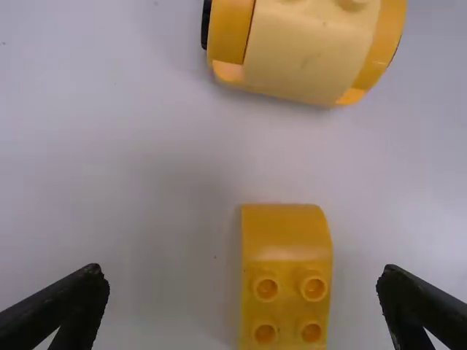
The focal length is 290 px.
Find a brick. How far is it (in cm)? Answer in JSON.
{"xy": [287, 251], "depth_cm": 9.6}
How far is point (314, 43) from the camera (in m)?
0.08
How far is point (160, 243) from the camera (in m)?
0.12
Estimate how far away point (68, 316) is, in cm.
7.6
